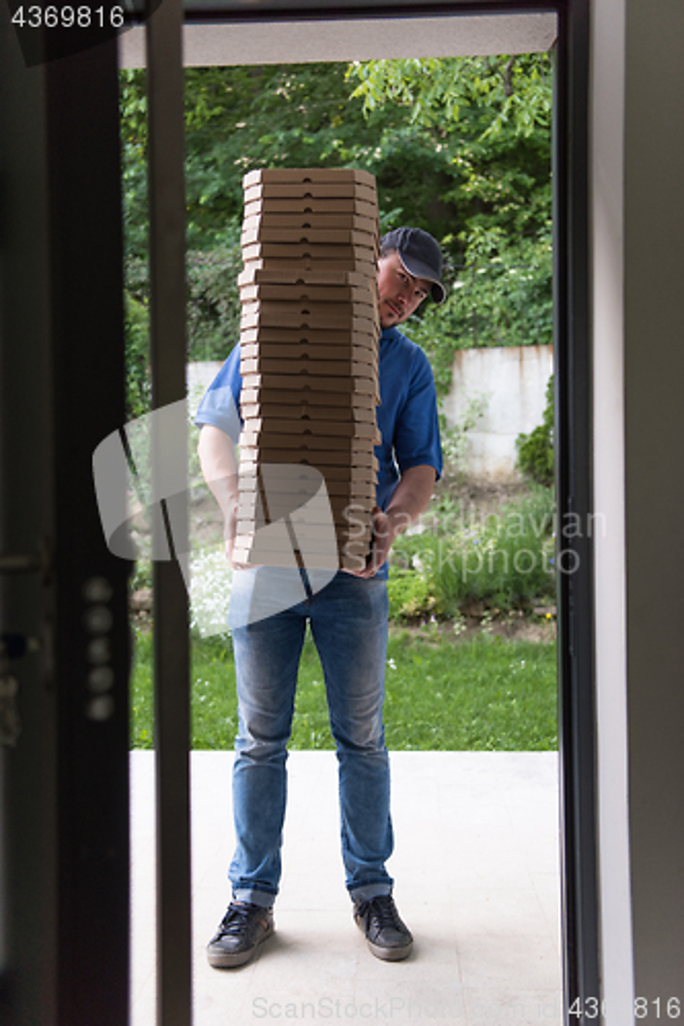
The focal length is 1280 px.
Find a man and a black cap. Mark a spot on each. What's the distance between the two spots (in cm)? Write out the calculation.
Man: pixel (331, 628), depth ≈ 310.5 cm
Black cap: pixel (418, 257), depth ≈ 311.9 cm
Offset across the image ≈ 93.0 cm
Depth offset = 311.9 − 310.5 = 1.4 cm
Distance = √(offset across the image² + depth offset²) = √(93.0² + 1.4²) = 93.0 cm
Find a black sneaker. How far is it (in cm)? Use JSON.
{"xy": [239, 934], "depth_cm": 306.1}
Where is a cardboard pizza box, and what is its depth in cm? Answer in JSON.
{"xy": [302, 275], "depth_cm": 281.9}
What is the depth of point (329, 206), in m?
2.835
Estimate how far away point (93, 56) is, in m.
2.063
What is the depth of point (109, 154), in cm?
206.8
